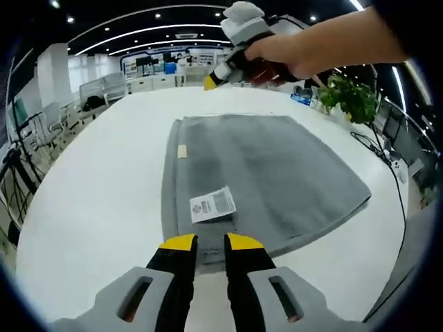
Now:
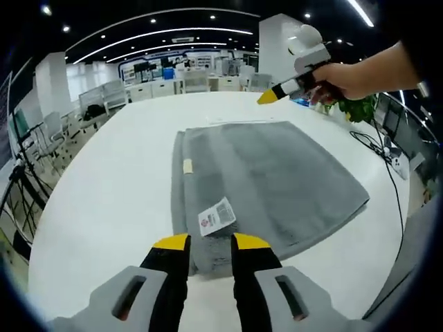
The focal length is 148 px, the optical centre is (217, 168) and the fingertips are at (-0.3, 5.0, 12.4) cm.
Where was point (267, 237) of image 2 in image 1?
[264, 231]
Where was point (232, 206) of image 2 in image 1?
[232, 196]
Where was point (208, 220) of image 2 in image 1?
[202, 207]
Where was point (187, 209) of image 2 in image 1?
[178, 193]
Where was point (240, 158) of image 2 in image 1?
[238, 147]
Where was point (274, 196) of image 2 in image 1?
[273, 185]
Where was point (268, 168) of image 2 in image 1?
[267, 158]
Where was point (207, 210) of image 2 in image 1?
[201, 197]
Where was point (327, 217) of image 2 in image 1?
[328, 211]
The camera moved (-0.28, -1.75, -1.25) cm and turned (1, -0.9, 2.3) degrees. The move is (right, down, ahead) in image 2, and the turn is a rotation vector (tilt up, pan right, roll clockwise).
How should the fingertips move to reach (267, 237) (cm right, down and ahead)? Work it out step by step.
In image 1: (264, 231)
Lens distortion: too large to triangulate
Depth by eye: about 16.1 cm
Right of the camera: about 6.2 cm
Down from the camera: about 8.5 cm
From the fingertips = (right, down, depth) - fingertips = (6.2, 8.5, 16.1) - (-0.3, 5.0, 12.4) = (6.5, 3.5, 3.7) cm
Would the fingertips close on that exact spot? no
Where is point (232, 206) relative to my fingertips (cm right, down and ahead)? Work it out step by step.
In image 1: (232, 196)
Lens distortion: small
With the camera's turn undone = (232, 196) rotated by (-1, 0.9, -2.3) degrees = (236, 198)
Parallax in y = 198 - 206 = -8 px, too small to triangulate
Depth by eye: about 20.2 cm
Right of the camera = (x - centre x) * depth / focal length = (232 - 217) * 20.2 / 148 = 2.0 cm
Down from the camera = (y - centre y) * depth / focal length = (206 - 168) * 20.2 / 148 = 5.2 cm
From the fingertips = (right, down, depth) - fingertips = (2.0, 5.2, 20.2) - (-0.3, 5.0, 12.4) = (2.3, 0.2, 7.8) cm
Would the fingertips close on that exact spot? no
